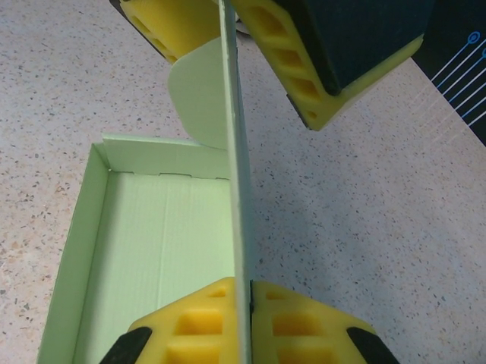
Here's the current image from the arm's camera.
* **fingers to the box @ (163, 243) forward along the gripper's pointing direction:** 10.6 centimeters
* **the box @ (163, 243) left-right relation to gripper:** left
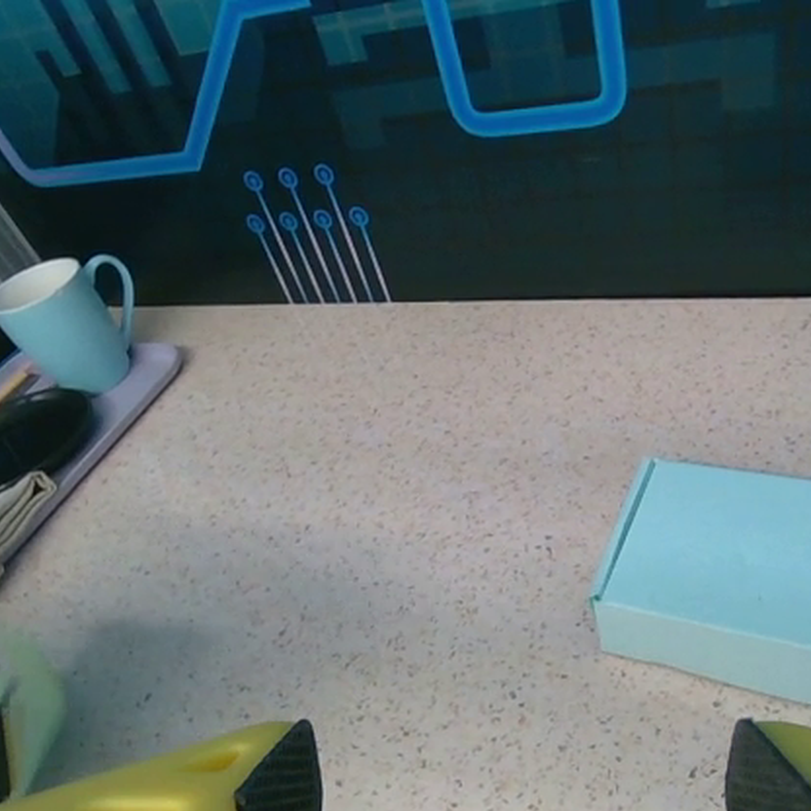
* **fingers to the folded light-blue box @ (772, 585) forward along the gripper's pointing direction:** 23.2 centimeters
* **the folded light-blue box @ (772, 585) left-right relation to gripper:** right
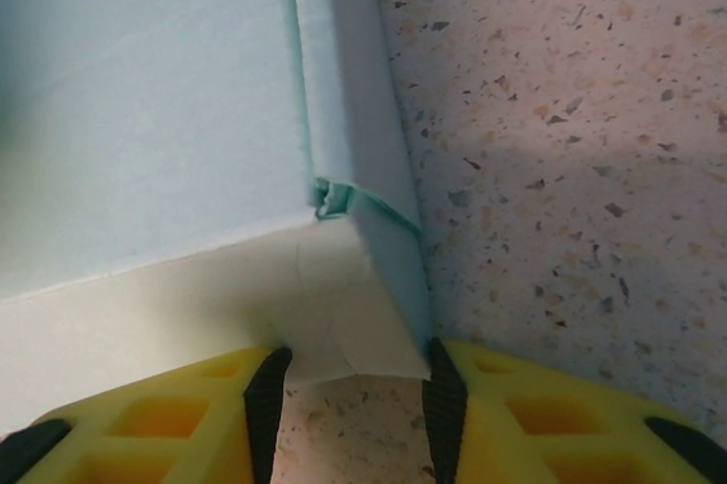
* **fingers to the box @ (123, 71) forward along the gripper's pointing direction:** 2.3 centimeters
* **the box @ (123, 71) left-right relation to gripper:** left
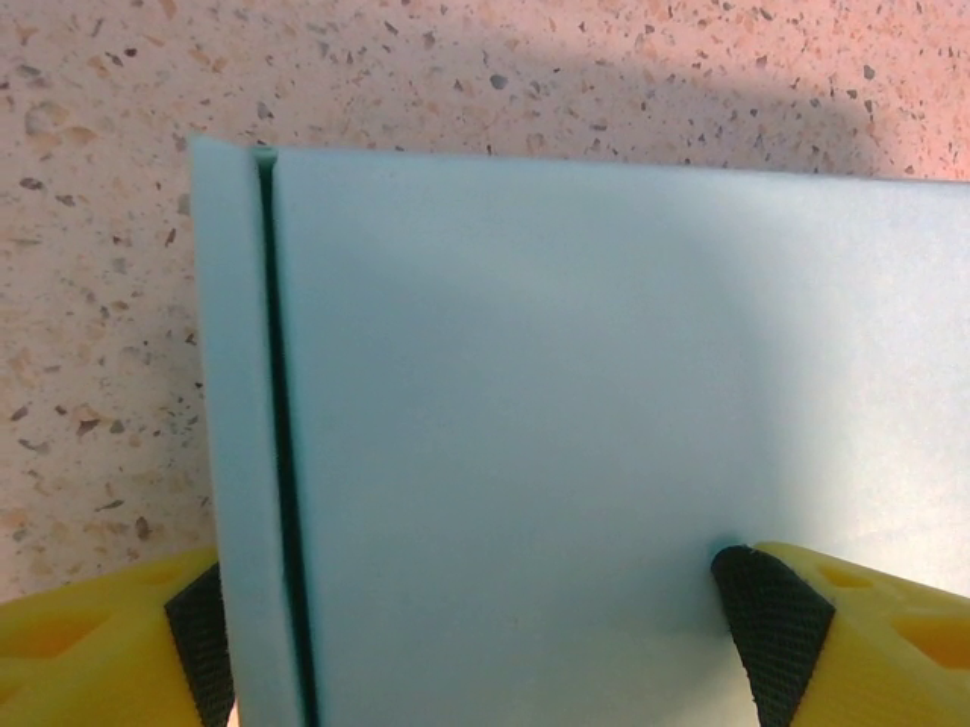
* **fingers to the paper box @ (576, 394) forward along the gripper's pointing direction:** 1.2 centimeters
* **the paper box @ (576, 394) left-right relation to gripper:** right
